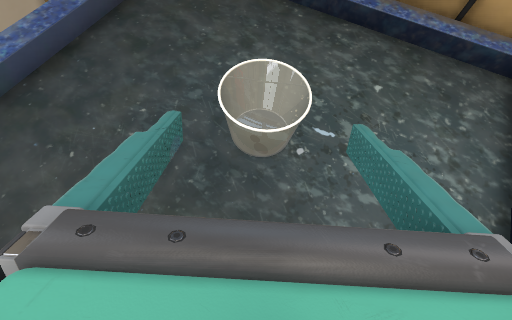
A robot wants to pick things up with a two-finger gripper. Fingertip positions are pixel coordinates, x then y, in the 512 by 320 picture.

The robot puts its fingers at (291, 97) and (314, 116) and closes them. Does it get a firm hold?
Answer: No

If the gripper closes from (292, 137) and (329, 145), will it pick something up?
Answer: No

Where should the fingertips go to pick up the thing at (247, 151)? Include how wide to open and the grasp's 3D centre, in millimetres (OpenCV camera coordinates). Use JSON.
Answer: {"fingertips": [[211, 102], [235, 105]], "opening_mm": 30, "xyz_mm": [-41, -70, 335]}

